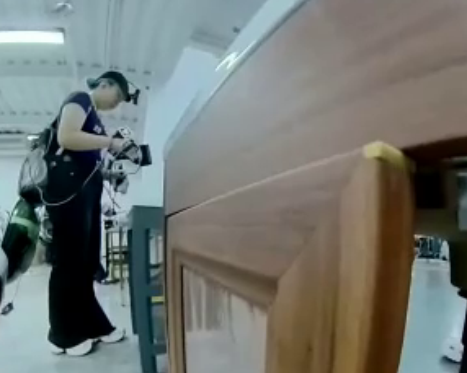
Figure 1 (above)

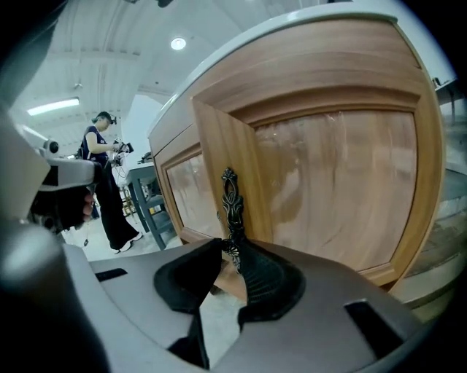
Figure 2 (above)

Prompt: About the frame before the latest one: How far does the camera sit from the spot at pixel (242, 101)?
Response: Roughly 13.0 centimetres.

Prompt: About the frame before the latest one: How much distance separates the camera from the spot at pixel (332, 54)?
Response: That's 7.6 centimetres.

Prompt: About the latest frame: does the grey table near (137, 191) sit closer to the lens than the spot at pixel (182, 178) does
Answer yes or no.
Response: No

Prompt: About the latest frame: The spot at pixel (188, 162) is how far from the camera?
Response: 21.6 centimetres from the camera.

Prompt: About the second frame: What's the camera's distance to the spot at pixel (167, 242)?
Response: I'd say 90.7 centimetres.

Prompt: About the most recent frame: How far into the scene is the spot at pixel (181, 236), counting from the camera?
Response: The depth is 32.7 centimetres.

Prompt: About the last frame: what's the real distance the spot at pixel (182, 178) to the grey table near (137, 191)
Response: I'd say 78.5 centimetres.

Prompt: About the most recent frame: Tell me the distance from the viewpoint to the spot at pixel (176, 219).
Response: I'd say 31.5 centimetres.

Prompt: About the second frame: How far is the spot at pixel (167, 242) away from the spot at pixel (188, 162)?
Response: Close to 107.3 centimetres.

